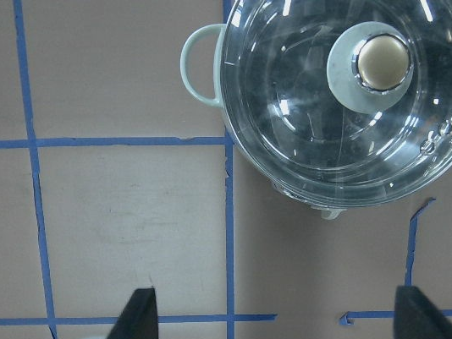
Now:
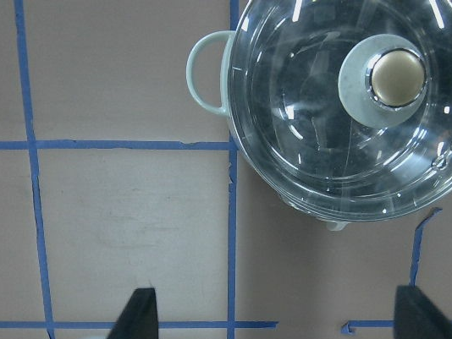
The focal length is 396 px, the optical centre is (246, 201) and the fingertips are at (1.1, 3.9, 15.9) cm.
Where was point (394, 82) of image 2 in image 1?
[380, 67]
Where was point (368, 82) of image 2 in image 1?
[355, 68]
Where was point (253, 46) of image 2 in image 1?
[244, 37]
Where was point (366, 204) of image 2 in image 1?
[360, 190]
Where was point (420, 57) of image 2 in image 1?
[405, 43]
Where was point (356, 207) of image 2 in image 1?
[350, 193]
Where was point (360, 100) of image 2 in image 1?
[348, 86]
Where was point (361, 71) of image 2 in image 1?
[347, 57]
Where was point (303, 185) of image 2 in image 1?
[297, 173]
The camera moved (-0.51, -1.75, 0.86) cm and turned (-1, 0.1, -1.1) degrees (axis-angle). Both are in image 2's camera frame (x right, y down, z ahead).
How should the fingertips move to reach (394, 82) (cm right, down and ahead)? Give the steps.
Same point in image 1: (380, 67)
Lens distortion: small
With the camera's turn undone = (380, 67) rotated by (1, -0.1, 1.1) degrees = (383, 62)
Shift in y = 62 - 82 = -20 px
Pixels from centre = 62 - 201 = -139 px
Depth = (focal length × move down - pixels from centre × move ahead) / shift = (396 × (-1.75) - (-139) × 0.86) / (-20) = (-693 - (-119.54)) / (-20) = -573.46 / (-20) = 28.7 cm
Right of the camera = (x - centre x) × depth / focal length = (394 - 246) × 28.7 / 396 = 10.7 cm
Down from the camera = (y - centre y) × depth / focal length = (82 - 201) × 28.7 / 396 = -8.6 cm
Offset = (right, down, depth) - fingertips = (10.7, -8.6, 28.7) - (1.1, 3.9, 15.9) = (9.6, -12.5, 12.8) cm
Between the fingers? no
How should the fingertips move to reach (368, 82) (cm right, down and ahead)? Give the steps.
Same point in image 1: (355, 68)
Lens distortion: small
With the camera's turn undone = (355, 68) rotated by (1, -0.1, 1.1) degrees = (358, 62)
Shift in y = 62 - 82 = -20 px
Pixels from centre = 62 - 201 = -139 px
Depth = (focal length × move down - pixels from centre × move ahead) / shift = (396 × (-1.75) - (-139) × 0.86) / (-20) = (-693 - (-119.54)) / (-20) = -573.46 / (-20) = 28.7 cm
Right of the camera = (x - centre x) × depth / focal length = (368 - 246) × 28.7 / 396 = 8.8 cm
Down from the camera = (y - centre y) × depth / focal length = (82 - 201) × 28.7 / 396 = -8.6 cm
Offset = (right, down, depth) - fingertips = (8.8, -8.6, 28.7) - (1.1, 3.9, 15.9) = (7.7, -12.5, 12.8) cm
Between the fingers? no
